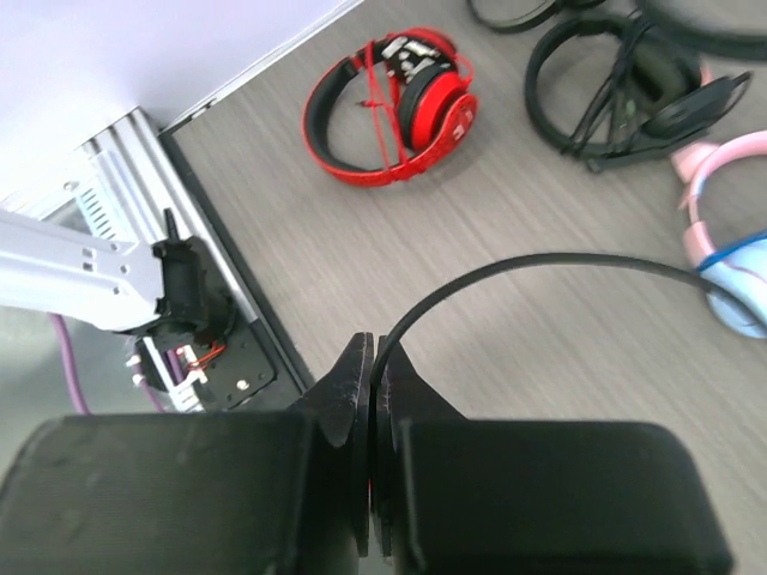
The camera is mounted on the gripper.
**how far is the hand from the headphones at (433, 113) at the finger tips
Report lengths in metres.**
0.363 m.

